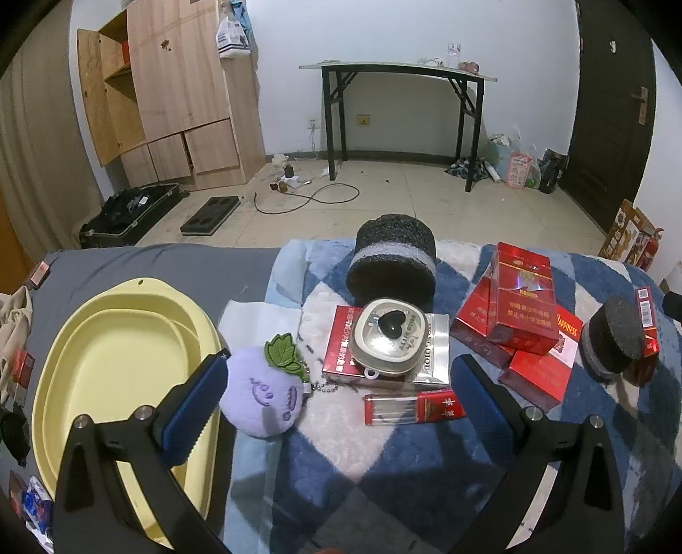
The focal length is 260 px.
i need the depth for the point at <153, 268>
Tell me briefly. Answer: 0.290 m.
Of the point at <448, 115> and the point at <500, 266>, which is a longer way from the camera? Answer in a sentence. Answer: The point at <448, 115> lies farther out.
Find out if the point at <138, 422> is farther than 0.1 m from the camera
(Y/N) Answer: N.
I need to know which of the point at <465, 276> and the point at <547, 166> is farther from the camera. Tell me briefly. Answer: the point at <547, 166>
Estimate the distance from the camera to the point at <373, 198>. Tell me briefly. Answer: Roughly 1.444 m from the viewpoint.
